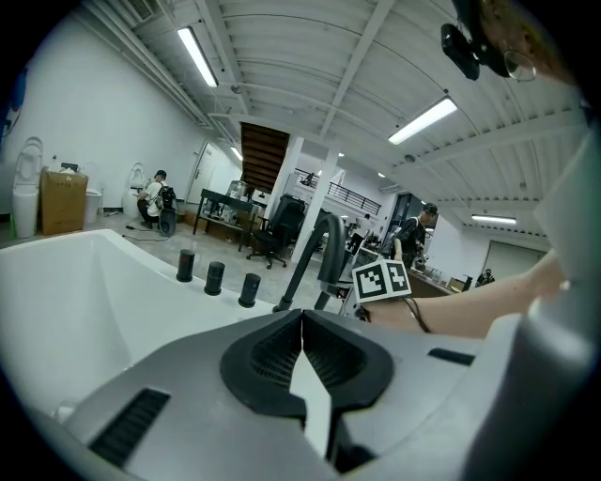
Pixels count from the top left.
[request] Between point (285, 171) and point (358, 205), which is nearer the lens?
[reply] Point (285, 171) is in front.
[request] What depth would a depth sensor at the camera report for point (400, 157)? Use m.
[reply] About 2.46 meters.
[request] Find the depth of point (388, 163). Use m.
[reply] 2.91 meters, roughly.
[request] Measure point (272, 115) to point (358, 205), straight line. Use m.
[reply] Looks like 4.69 meters.
